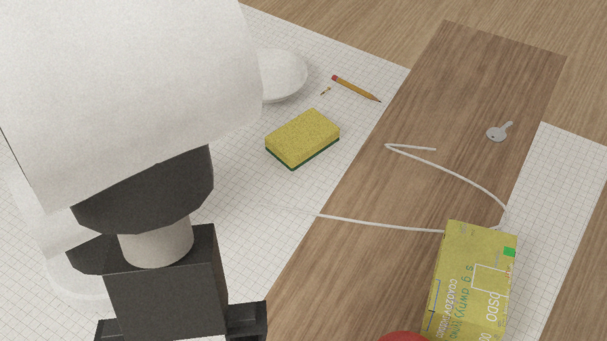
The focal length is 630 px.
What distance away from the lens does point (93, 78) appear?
0.258 meters

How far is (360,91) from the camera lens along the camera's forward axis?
927 mm

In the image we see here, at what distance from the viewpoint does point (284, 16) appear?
249.4cm

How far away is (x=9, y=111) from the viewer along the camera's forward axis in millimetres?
246

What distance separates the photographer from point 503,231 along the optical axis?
30.54 inches

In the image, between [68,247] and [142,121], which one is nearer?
[142,121]

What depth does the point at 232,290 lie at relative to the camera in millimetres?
722

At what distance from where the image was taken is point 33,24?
10.01 inches

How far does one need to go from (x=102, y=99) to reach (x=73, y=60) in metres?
0.019

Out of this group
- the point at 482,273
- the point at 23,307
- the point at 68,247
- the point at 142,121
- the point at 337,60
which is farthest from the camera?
the point at 337,60

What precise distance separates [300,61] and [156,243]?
2.077 ft

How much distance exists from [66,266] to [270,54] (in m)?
0.438

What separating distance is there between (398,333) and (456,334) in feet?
0.239

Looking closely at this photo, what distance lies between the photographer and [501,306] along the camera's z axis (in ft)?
2.086

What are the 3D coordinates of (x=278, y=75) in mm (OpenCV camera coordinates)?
(-37, -143, 954)

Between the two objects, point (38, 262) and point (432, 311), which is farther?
point (38, 262)

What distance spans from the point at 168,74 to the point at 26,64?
5.6 centimetres

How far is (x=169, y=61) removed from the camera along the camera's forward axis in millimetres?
270

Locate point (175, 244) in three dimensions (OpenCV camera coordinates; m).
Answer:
(-0.071, 0.041, 0.351)

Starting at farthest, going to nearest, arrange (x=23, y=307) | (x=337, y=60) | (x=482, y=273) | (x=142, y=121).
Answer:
(x=337, y=60) → (x=23, y=307) → (x=482, y=273) → (x=142, y=121)

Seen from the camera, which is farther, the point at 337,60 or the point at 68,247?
the point at 337,60

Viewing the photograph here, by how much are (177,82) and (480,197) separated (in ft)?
1.997

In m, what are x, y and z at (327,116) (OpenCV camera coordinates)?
(0.034, -0.078, 0.904)
